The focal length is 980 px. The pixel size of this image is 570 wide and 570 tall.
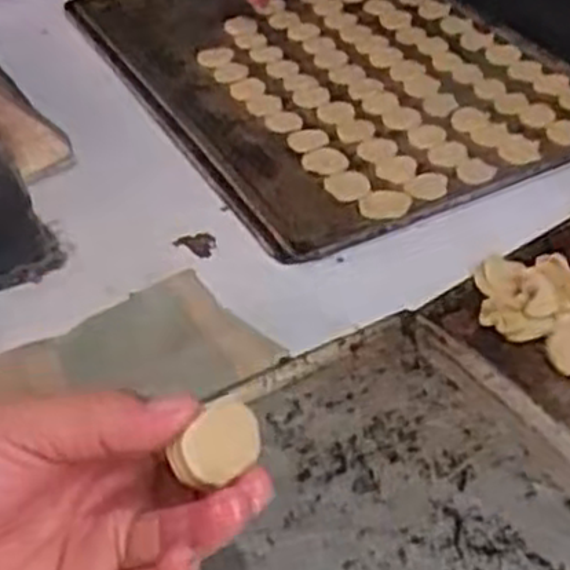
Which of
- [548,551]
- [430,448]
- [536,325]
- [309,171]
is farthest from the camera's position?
[309,171]

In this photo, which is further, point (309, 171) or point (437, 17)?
point (437, 17)

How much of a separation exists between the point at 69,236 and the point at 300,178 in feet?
0.574

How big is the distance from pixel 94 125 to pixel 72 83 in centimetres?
7.2

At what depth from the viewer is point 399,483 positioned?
0.492 m

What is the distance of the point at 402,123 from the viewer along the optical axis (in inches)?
30.92

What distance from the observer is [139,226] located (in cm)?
70.1

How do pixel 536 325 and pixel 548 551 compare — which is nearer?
pixel 548 551

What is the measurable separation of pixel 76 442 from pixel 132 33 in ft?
2.290

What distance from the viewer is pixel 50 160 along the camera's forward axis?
0.744 meters

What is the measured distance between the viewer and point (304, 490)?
49.0cm

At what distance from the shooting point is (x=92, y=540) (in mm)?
366

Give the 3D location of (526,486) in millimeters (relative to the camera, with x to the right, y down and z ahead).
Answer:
(119, 99, 482)

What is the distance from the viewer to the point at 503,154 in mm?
748

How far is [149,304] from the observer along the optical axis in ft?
1.964

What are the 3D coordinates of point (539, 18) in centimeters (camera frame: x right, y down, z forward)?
(24.6, -25.8, 91.7)

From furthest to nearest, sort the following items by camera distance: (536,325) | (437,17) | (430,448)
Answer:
(437,17), (536,325), (430,448)

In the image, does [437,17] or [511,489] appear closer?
[511,489]

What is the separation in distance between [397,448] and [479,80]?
17.29 inches

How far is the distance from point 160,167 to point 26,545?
441 mm

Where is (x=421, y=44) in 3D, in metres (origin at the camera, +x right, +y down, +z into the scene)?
(0.127, -0.224, 0.890)

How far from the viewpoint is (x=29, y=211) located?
27.47 inches

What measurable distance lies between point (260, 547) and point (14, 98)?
491mm
